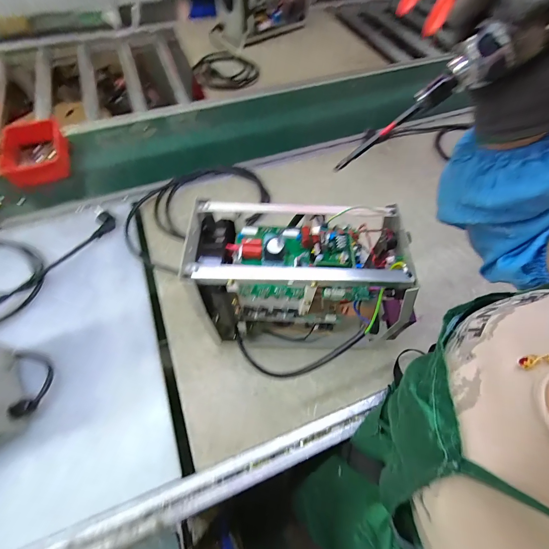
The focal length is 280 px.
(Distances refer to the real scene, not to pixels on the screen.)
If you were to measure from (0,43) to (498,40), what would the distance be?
1.789 meters

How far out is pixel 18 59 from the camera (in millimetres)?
1183

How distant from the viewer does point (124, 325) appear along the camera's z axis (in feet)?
1.738

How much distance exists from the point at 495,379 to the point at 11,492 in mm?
631

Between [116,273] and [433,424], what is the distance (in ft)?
1.978

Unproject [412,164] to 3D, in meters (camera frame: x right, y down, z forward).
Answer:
(0.360, -0.285, 0.729)

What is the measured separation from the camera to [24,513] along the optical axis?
0.398 metres

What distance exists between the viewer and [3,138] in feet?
2.345

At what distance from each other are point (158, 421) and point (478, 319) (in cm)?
47.3

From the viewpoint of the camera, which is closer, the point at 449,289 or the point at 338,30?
the point at 449,289

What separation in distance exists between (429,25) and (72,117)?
1626mm

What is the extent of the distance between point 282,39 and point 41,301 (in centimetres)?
136.3

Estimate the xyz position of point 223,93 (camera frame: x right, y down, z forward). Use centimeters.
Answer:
(-18.3, -65.0, 100.9)

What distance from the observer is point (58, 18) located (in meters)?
1.143

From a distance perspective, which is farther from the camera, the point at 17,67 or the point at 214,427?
the point at 17,67

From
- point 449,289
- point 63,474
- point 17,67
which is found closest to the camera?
point 63,474

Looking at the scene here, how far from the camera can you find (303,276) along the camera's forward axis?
32.9cm

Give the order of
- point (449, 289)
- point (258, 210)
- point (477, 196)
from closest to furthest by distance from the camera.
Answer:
point (477, 196)
point (258, 210)
point (449, 289)

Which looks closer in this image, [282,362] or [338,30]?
[282,362]

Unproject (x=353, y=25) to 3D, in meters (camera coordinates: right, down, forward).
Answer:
(0.344, -1.087, 1.223)

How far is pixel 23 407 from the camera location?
0.429 meters

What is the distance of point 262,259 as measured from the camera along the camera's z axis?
0.385m

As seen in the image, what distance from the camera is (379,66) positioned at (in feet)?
3.980
